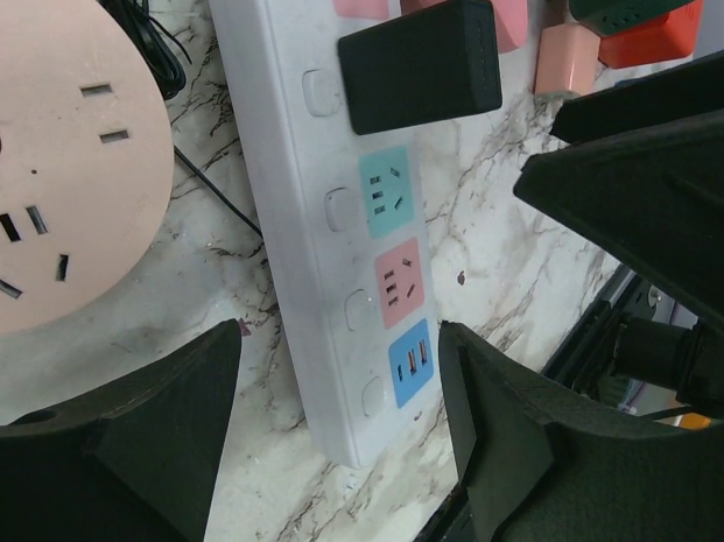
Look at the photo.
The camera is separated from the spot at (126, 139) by 5.2 in.
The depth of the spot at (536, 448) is 2.9 in.
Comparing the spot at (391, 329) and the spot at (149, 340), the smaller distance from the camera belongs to the spot at (149, 340).
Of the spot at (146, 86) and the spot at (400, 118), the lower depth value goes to the spot at (146, 86).
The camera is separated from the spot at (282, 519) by 9.0 in.
